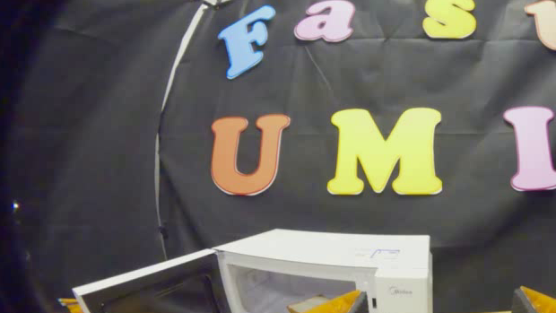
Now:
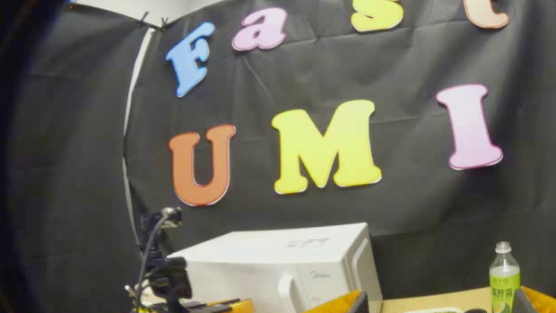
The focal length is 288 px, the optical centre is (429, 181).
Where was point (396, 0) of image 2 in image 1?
[469, 10]
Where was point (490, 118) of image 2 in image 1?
[554, 143]
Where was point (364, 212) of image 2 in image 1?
[420, 222]
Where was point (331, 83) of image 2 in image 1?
[397, 87]
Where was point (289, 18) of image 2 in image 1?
[357, 13]
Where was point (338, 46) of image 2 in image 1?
[407, 49]
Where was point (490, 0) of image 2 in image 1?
out of view
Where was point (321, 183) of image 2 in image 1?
[378, 188]
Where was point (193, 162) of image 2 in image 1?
[237, 149]
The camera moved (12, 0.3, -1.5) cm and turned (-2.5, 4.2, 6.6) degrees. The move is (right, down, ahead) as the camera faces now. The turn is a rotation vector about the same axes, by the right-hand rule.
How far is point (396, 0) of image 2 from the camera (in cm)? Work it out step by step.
In image 1: (469, 10)
Lens distortion: too large to triangulate
Depth ≈ 84.1 cm
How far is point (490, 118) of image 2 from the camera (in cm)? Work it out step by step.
In image 1: (554, 143)
Lens distortion: too large to triangulate
Depth ≈ 84.3 cm
